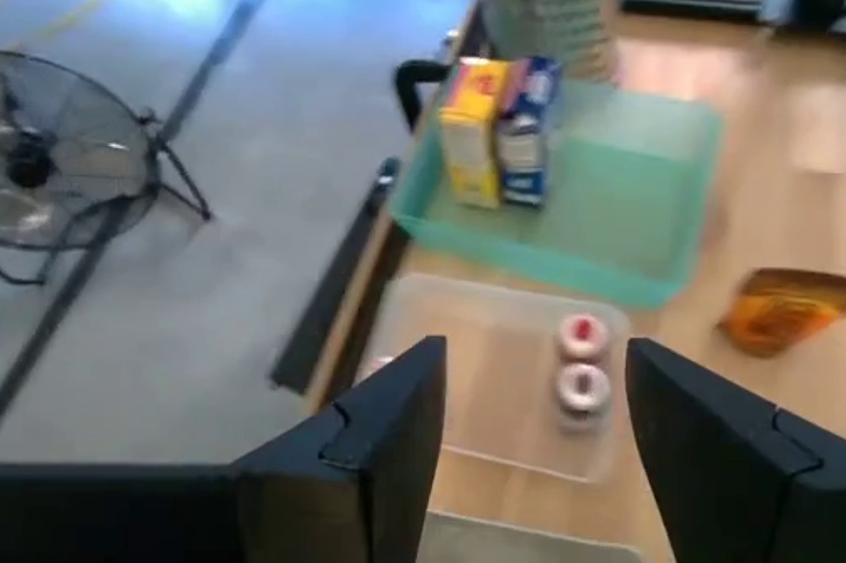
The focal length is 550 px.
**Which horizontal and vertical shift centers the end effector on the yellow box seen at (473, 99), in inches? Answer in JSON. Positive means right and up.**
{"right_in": -0.8, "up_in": 1.3}

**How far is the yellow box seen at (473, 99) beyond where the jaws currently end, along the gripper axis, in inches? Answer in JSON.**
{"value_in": 13.9}

